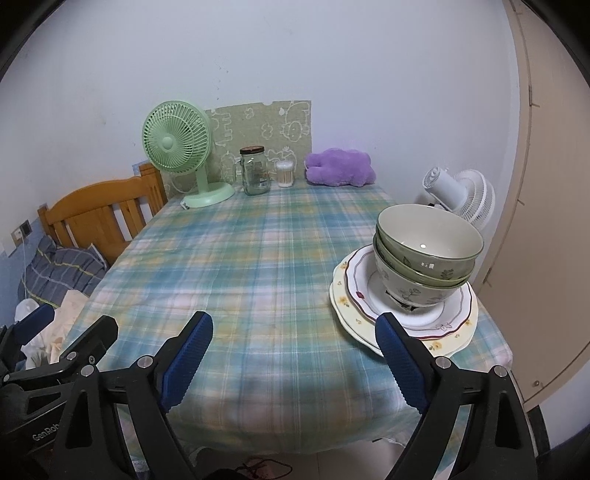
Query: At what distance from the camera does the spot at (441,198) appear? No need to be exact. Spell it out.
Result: Six hundred thirty-eight millimetres
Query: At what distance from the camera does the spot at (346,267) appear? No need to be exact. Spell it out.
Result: Two hundred eighty-six millimetres
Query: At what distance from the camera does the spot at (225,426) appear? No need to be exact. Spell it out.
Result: One hundred seventy millimetres
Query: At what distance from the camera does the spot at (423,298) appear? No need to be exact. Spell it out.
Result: Two hundred one millimetres
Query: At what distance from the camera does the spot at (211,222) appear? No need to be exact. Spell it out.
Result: Five hundred twenty-nine millimetres
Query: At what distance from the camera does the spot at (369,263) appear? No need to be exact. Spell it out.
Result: Three hundred seven millimetres
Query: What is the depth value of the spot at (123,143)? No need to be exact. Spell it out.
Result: Six hundred nineteen millimetres
